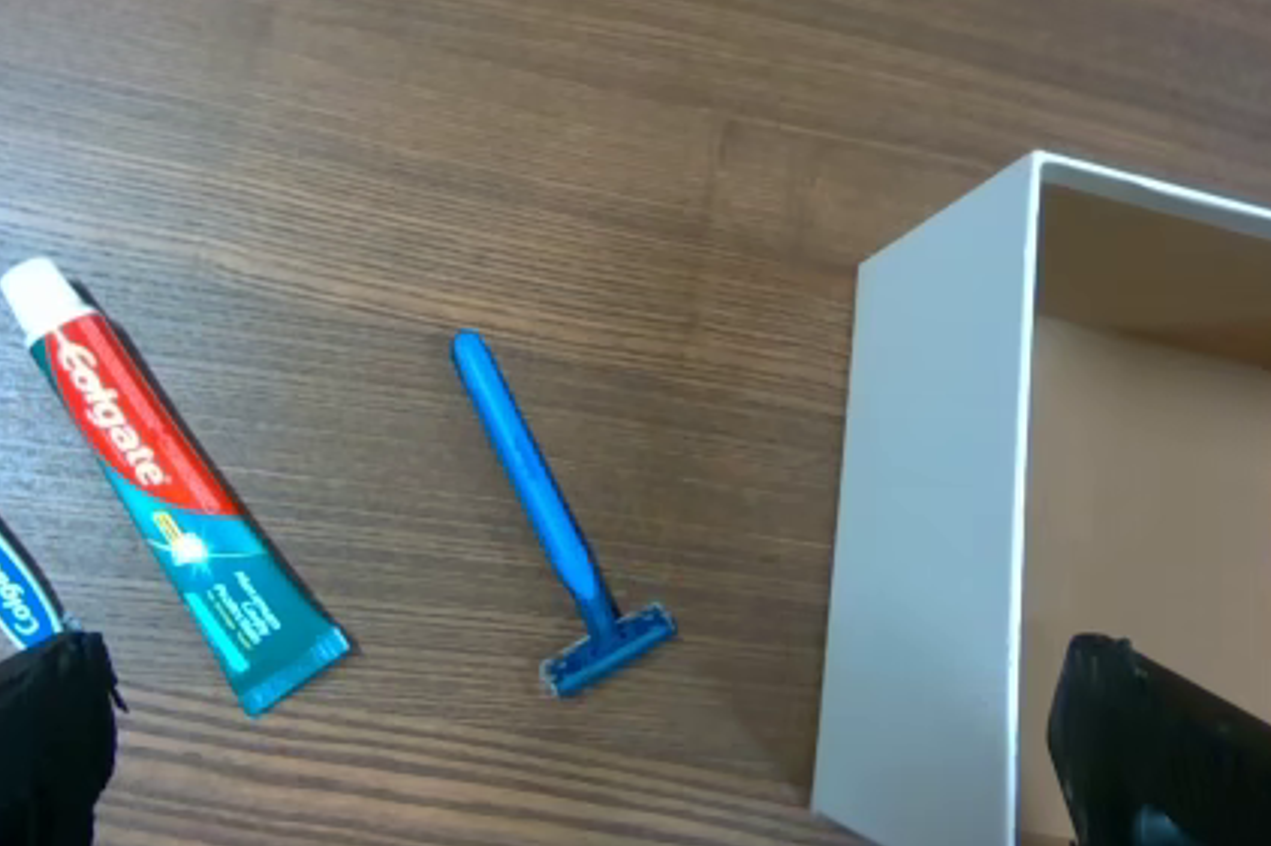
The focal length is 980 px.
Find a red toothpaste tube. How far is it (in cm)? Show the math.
Pixel: (275, 639)
Opposite edges: (12, 269), (302, 683)
Span in pixels = sqrt((302 - 12)**2 + (683 - 269)**2) = 505 px
Actual span ~ 14.6 cm
Depth = focal length * actual span / span in pixels = 980 * 14.6 / 505 = 28.3 cm
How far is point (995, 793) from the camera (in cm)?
22.0
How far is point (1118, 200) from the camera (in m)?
0.272
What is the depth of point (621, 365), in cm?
32.8
